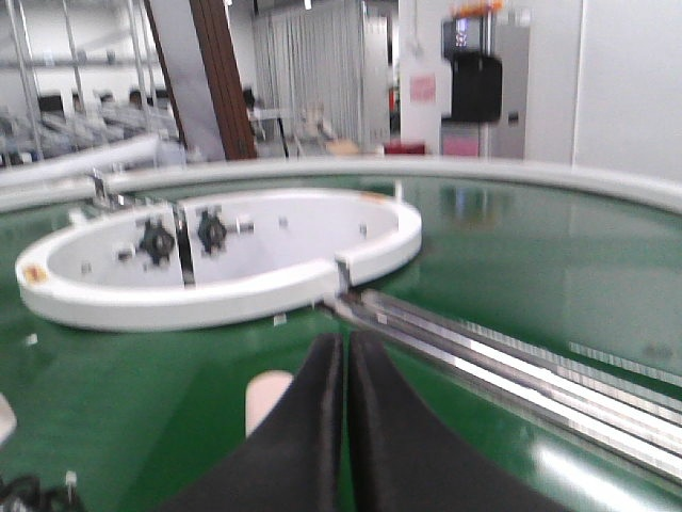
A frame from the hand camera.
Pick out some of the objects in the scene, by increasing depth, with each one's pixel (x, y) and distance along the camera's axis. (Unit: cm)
metal rail: [637, 424]; 41.4 cm
white cylindrical object: [7, 418]; 45.4 cm
black plastic part: [158, 242]; 103.0 cm
black plastic part: [185, 258]; 110.4 cm
black plastic part: [212, 233]; 111.0 cm
white curved track: [305, 246]; 115.3 cm

